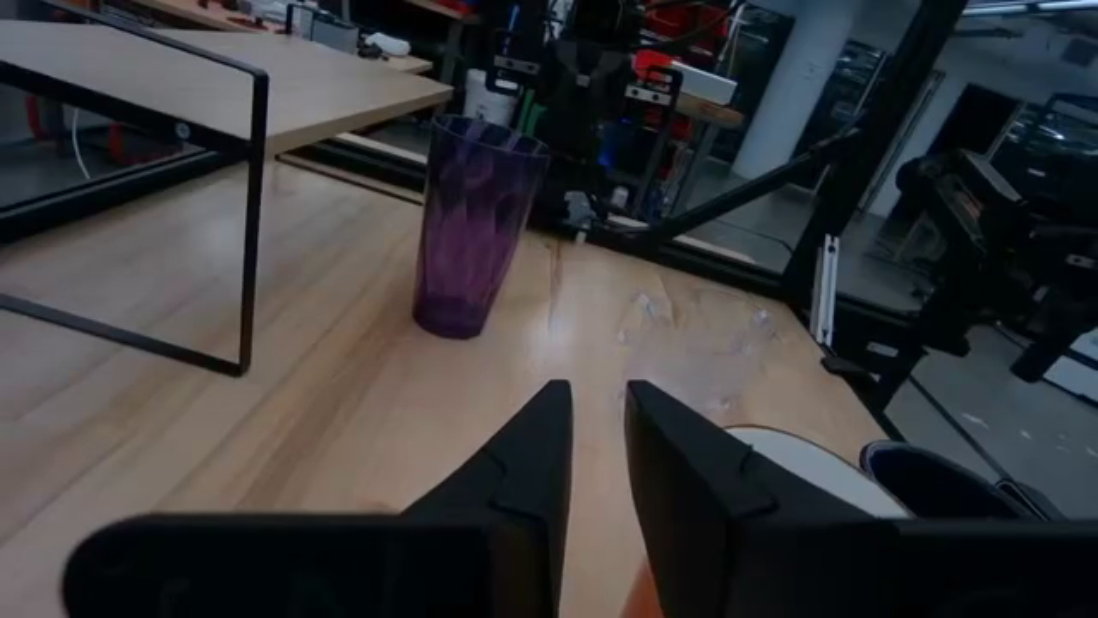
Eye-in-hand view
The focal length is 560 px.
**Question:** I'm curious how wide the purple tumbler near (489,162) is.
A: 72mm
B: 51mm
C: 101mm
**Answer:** A

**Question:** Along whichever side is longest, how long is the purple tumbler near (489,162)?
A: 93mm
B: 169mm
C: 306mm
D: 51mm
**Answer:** B

